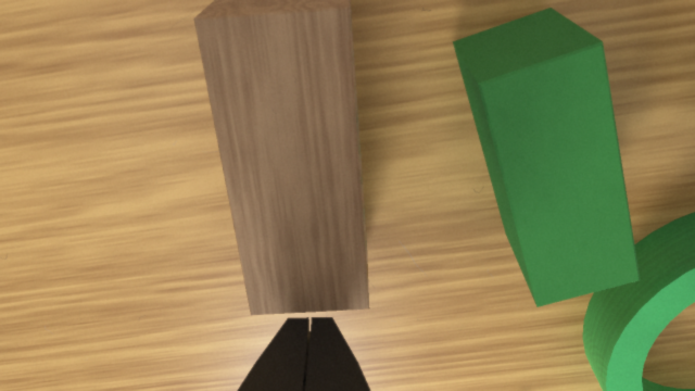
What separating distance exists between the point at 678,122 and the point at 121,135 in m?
0.177

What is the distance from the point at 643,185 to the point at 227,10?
14.5cm

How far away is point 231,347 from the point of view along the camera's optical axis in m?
0.232

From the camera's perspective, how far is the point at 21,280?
0.218 m

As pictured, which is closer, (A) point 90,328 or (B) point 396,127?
(B) point 396,127

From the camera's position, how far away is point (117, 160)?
19.4cm

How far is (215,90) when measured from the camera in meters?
0.146

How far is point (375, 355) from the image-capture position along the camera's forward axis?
234mm

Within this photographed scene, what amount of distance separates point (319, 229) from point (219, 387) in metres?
0.113

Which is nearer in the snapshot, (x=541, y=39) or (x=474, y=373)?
(x=541, y=39)

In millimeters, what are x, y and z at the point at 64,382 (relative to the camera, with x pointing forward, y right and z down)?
(242, -116, 77)

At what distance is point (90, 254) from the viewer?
21.2 cm

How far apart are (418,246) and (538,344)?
0.220ft

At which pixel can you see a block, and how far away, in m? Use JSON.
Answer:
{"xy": [289, 149], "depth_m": 0.153}

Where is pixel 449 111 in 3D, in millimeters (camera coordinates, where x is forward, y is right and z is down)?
(185, 32, -26)

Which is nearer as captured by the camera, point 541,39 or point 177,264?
point 541,39

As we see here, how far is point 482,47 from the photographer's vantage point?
160 millimetres

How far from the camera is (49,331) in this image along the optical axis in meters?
0.229
